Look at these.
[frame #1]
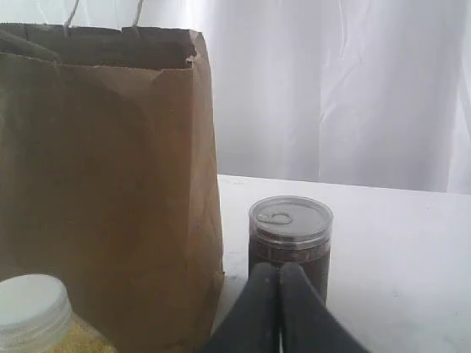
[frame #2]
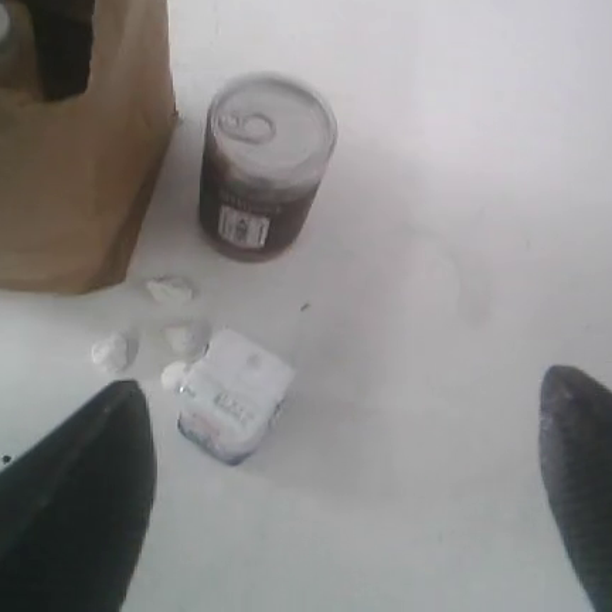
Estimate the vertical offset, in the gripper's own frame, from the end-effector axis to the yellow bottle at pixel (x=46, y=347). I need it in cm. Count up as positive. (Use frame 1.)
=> -6.4
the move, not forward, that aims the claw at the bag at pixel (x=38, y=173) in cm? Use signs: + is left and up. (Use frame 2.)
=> +11.4, +0.3
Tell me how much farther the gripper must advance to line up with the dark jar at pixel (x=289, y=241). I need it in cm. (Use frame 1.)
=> 20.4
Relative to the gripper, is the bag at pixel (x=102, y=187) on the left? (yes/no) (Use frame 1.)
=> Yes
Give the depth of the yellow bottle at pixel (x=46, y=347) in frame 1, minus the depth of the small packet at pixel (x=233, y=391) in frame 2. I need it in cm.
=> -14.4
